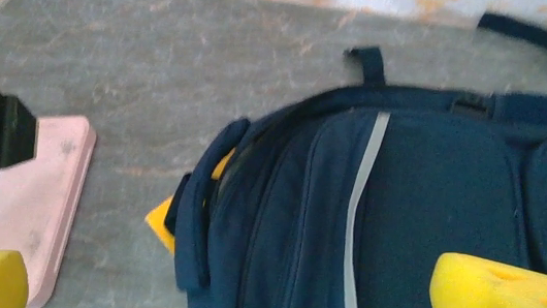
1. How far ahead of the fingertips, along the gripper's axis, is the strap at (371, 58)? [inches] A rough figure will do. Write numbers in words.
fifteen inches
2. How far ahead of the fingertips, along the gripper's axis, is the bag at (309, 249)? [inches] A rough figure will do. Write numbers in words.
six inches
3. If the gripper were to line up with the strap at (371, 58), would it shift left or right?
right
